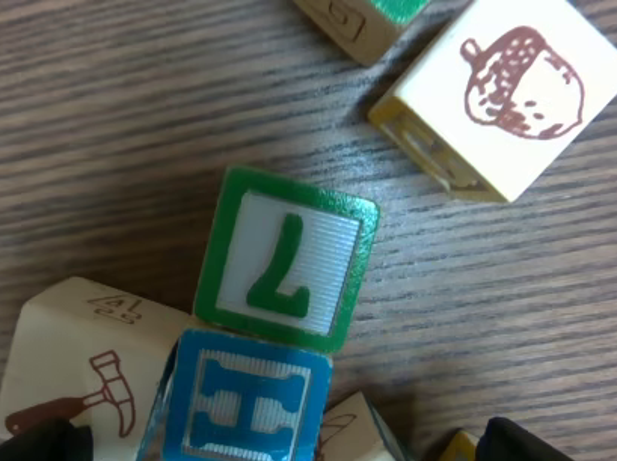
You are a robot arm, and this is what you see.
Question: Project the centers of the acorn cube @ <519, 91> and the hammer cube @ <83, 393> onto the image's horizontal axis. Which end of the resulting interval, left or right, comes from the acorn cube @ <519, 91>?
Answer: right

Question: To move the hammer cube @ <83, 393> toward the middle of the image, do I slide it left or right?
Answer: right

